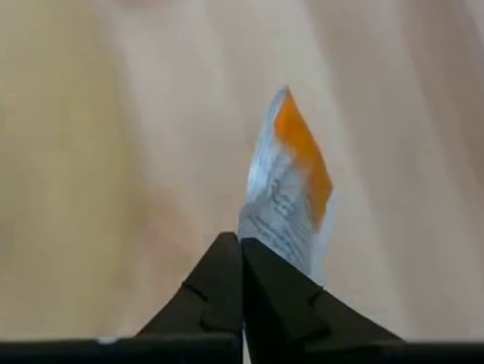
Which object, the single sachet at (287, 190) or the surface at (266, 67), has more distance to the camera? surface at (266, 67)
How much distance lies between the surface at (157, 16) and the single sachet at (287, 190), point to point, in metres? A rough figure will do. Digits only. 0.12
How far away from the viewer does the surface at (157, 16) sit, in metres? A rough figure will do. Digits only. 0.20
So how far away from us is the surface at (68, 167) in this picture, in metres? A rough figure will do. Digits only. 0.20
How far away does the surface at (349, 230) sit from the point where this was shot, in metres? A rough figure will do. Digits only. 0.22
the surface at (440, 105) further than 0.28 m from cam Nope.
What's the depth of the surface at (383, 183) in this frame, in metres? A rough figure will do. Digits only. 0.22
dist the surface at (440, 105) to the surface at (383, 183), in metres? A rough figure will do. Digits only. 0.05
